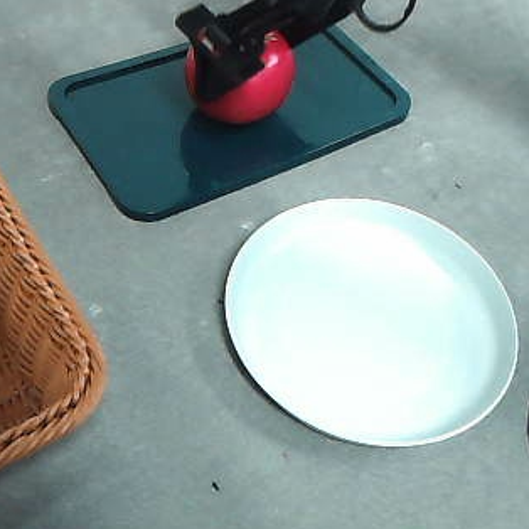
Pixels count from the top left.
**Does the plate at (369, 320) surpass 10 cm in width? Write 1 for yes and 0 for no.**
1

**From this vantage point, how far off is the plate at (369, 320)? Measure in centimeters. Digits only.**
49.6

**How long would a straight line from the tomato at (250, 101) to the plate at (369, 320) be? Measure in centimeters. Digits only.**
18.9

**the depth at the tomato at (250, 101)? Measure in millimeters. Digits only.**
570

